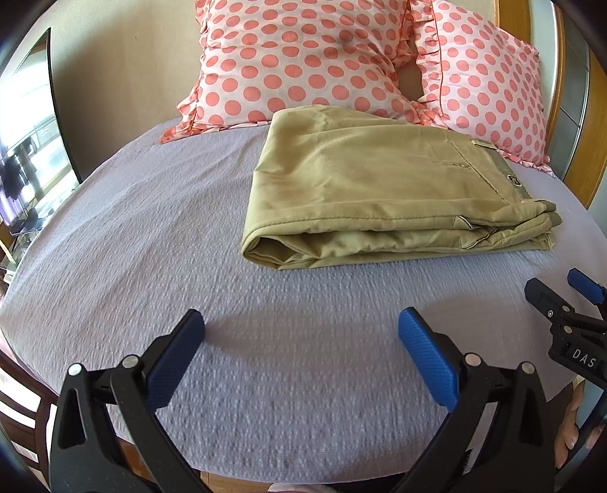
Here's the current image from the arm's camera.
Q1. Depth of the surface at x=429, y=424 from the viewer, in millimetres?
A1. The range from the camera to the surface at x=429, y=424 is 69 millimetres.

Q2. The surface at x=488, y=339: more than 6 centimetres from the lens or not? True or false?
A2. True.

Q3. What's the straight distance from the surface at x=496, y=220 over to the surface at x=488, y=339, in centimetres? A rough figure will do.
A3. Taking depth into account, the surface at x=496, y=220 and the surface at x=488, y=339 are 8 centimetres apart.

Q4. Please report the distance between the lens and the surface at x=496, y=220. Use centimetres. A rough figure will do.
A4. The estimated depth of the surface at x=496, y=220 from the camera is 12 centimetres.

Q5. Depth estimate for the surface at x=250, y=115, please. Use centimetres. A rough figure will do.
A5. Looking through the camera, the surface at x=250, y=115 is about 32 centimetres away.

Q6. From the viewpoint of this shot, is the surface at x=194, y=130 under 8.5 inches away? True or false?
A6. False.

